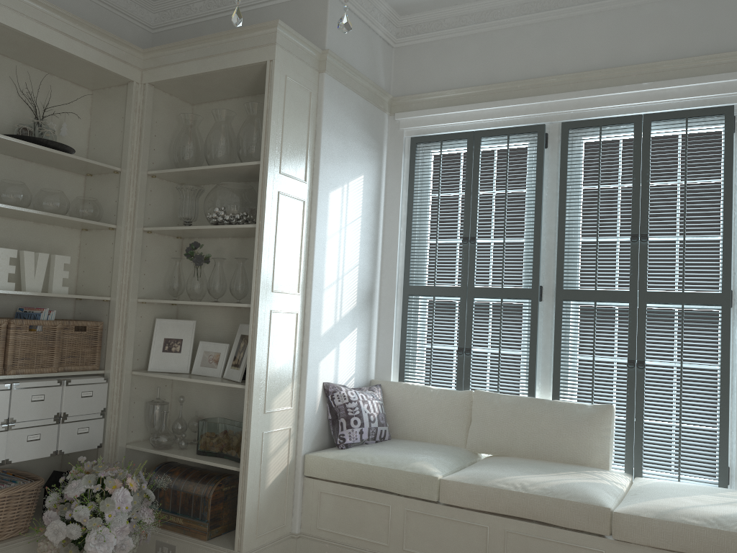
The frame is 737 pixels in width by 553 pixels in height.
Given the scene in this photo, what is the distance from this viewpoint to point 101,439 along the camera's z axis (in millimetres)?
3462

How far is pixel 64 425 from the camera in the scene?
3264mm

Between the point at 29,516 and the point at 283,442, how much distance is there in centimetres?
130

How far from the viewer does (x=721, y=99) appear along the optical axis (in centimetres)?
332

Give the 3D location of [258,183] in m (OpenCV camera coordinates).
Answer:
(-0.64, -0.54, 3.70)

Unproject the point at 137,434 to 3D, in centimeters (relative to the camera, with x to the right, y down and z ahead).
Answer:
(-132, 91, 366)

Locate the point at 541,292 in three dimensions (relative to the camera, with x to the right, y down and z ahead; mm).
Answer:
(1003, 94, 3697)

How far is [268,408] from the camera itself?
3213 millimetres

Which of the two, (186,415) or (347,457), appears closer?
(347,457)

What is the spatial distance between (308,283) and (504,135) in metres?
1.52

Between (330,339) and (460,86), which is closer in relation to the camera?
(330,339)

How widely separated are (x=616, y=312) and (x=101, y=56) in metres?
3.11

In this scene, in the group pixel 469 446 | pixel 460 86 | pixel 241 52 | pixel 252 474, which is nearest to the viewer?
pixel 252 474

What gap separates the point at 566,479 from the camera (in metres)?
2.99

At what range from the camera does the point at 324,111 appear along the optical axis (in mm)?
3563

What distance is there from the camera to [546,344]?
3.66 meters

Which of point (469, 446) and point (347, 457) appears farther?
point (469, 446)

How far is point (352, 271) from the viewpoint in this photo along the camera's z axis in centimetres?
385

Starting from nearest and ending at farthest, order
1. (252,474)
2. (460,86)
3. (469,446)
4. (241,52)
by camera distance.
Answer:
1. (252,474)
2. (241,52)
3. (469,446)
4. (460,86)

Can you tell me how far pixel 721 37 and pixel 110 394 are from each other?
3.78 m

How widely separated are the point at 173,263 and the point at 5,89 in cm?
127

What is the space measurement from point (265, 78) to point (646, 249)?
2182 mm

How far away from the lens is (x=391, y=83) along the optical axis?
4.26 metres
